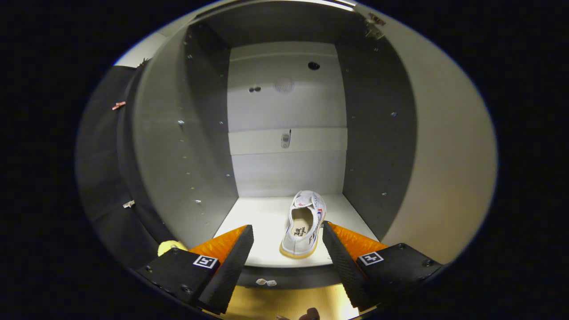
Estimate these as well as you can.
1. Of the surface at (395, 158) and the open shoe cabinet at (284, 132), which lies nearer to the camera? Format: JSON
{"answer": "surface at (395, 158)"}
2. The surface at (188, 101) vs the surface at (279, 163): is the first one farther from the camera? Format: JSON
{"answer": false}
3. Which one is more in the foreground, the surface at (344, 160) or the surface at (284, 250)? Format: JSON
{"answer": "surface at (284, 250)"}
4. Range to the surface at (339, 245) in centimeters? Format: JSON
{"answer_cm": 9.4}
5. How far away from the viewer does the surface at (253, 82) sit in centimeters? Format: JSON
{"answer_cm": 34.4}
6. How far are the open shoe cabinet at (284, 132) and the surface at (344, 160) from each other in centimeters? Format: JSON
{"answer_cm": 19.4}
